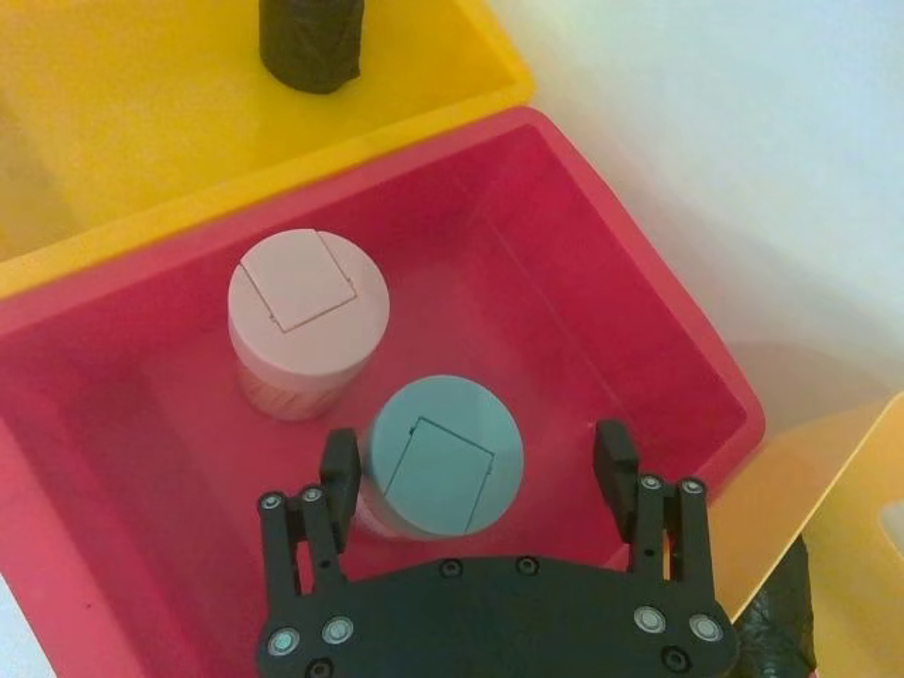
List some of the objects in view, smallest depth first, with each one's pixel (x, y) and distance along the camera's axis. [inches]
1. teal lid container: [444, 458], 6.5 in
2. pink lid container: [308, 308], 6.8 in
3. red plastic bin: [134, 465], 8.4 in
4. black wrapped object: [776, 632], 9.1 in
5. yellow plastic bin: [126, 125], 10.1 in
6. yellow plastic bin: [855, 541], 10.2 in
7. black wrapped object: [310, 45], 10.5 in

